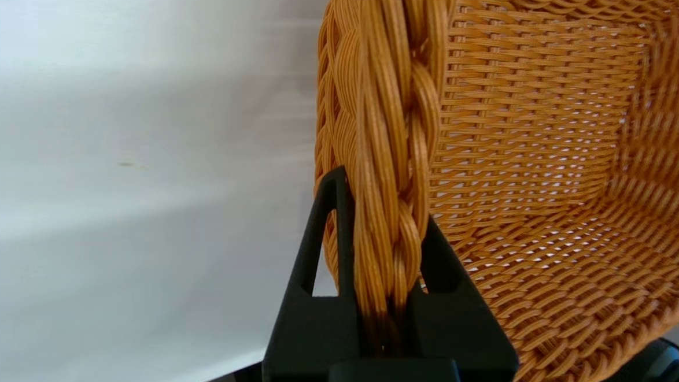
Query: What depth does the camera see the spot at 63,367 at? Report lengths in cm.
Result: The spot at 63,367 has a depth from the camera of 16.0 centimetres.
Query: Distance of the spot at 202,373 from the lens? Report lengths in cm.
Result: The z-distance from the camera to the spot at 202,373 is 19.9 centimetres.
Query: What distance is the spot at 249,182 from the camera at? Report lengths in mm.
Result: Along the camera's viewing axis, the spot at 249,182 is 180 millimetres out.
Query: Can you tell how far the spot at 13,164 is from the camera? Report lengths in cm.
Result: Relative to the camera, the spot at 13,164 sits at a depth of 13.0 centimetres.
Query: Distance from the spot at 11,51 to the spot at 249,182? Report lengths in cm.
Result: Between the spot at 249,182 and the spot at 11,51, the distance is 9.6 centimetres.
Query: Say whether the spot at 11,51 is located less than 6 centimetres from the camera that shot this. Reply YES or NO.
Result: NO
